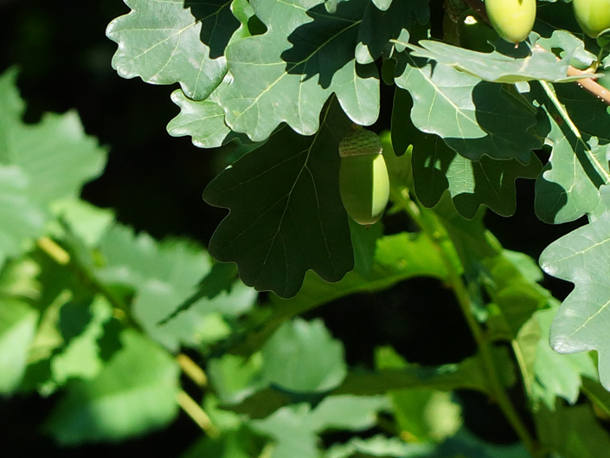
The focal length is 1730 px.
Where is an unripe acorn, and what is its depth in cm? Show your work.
Pixel: (363, 176)
Edge pixels: (359, 130), (368, 225)
Size in the image = √((368 − 359)² + (225 − 130)²) = 95 px
Actual size ≈ 2.9 cm
Depth = focal length × actual size ÷ size in the image = 1730 × 2.9 ÷ 95 = 52.8 cm
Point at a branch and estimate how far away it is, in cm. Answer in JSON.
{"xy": [586, 78], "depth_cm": 50.2}
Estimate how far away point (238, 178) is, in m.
0.53
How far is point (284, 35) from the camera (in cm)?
50.5
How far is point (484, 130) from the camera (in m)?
0.50
